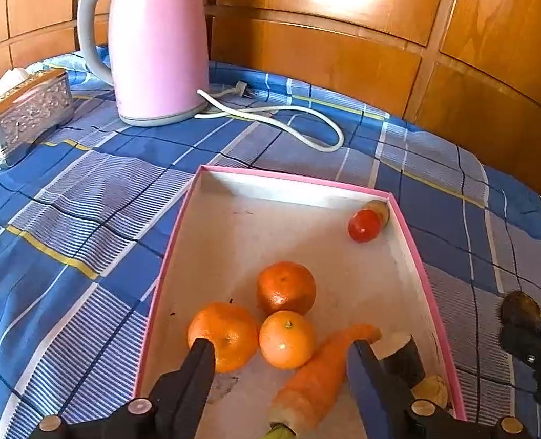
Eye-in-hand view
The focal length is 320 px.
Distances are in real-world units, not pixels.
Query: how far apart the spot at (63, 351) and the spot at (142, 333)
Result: Looks like 6.0 cm.
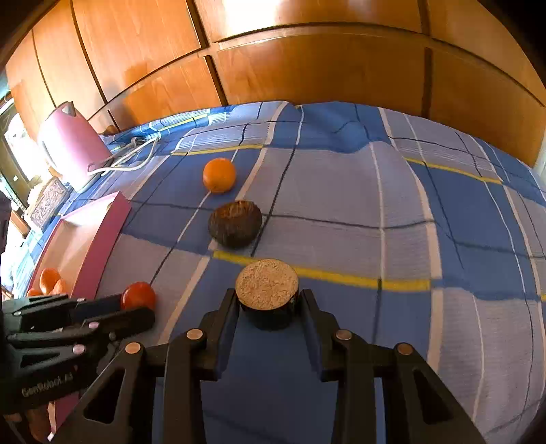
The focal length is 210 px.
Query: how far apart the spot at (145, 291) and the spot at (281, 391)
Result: Looks like 11.4 cm.
